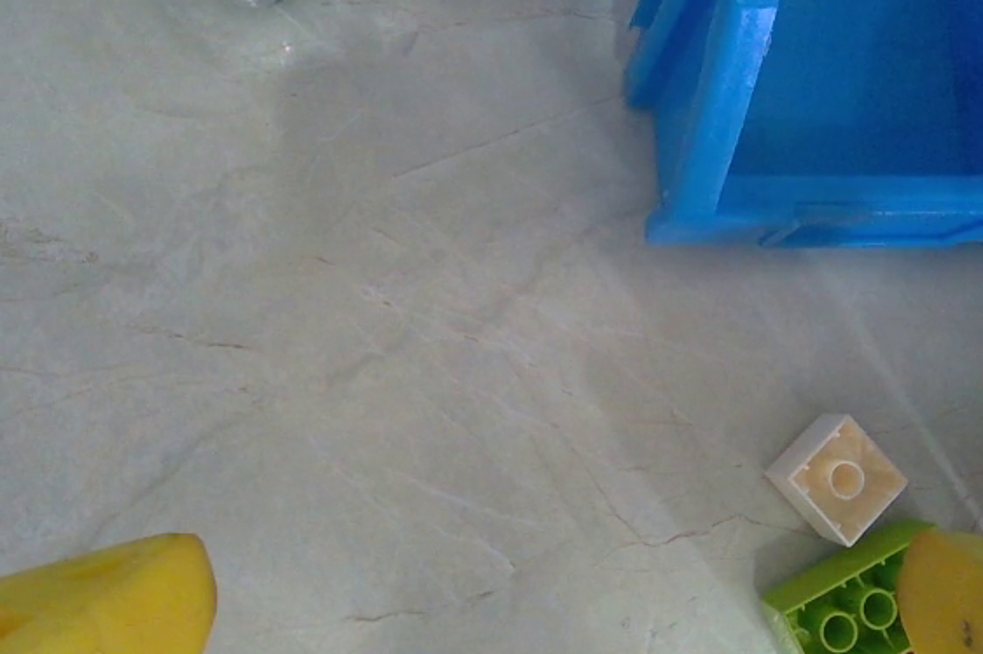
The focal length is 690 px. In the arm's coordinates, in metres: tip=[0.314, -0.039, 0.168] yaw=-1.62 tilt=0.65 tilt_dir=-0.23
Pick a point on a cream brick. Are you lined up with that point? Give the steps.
Cream brick: at (842, 480)
Spot straight below the gripper: (495, 492)
Gap right in the image ~ 0.117 m
Gap up in the image ~ 0.003 m
Image right, in the arm's axes = (cos(yaw), sin(yaw)) = (cos(-1.62), sin(-1.62)) = (-0.049, -0.999)
Image up, in the arm's axes = (-sin(yaw), cos(yaw)) = (0.999, -0.049)
Move = gap right * image right + gap up * image up = 0.117 * (-0.049, -0.999) + 0.003 * (0.999, -0.049) = (-0.003, -0.117) m
Target = tip + move = (0.314, -0.039) + (-0.003, -0.117) = (0.311, -0.156) m
Length of the move = sqrt((-0.003)**2 + (-0.117)**2) = 0.117 m
Lined up (within 0.02 m)? 0.117 >= 0.02, so no
